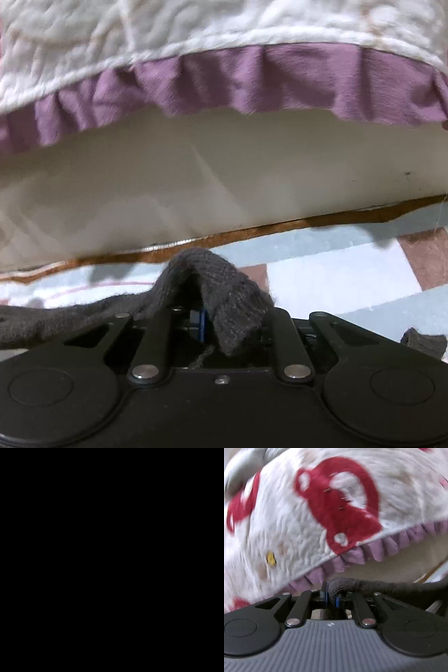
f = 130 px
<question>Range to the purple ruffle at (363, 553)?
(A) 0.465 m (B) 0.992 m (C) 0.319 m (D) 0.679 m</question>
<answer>C</answer>
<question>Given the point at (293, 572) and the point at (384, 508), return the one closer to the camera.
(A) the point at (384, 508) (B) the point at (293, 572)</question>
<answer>A</answer>
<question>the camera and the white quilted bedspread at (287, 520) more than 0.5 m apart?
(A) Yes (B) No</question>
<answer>B</answer>
